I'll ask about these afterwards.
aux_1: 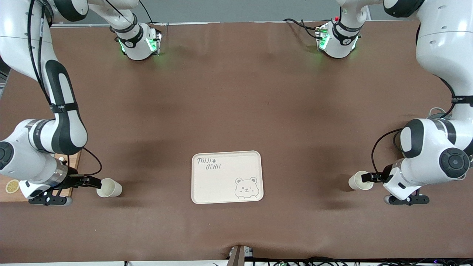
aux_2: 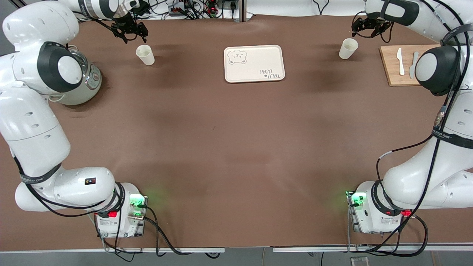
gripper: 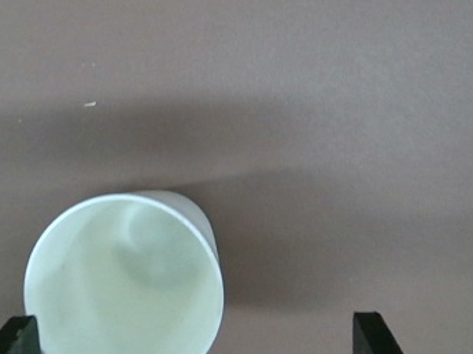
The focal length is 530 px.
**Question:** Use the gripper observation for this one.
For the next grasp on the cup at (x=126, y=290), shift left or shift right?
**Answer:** left

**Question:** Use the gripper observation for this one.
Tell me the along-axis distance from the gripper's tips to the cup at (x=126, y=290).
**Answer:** 9.6 cm

